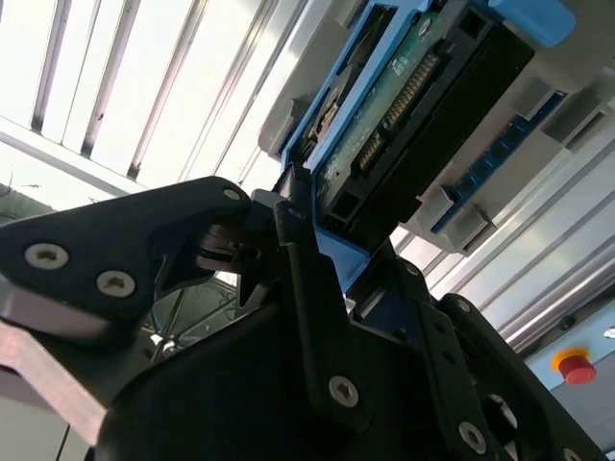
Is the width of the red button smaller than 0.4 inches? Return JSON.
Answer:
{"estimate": false}
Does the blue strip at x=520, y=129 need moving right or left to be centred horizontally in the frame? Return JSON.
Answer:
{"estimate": "left"}
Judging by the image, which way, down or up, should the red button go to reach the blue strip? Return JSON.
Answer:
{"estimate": "up"}
